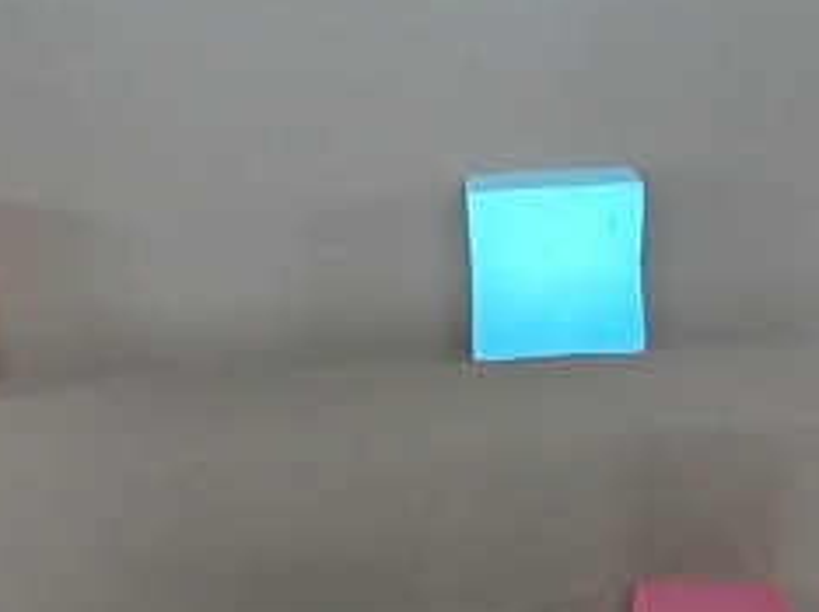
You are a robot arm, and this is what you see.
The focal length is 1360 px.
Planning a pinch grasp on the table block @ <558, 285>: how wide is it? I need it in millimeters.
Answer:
58 mm
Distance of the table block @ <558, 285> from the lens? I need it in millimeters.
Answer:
465 mm
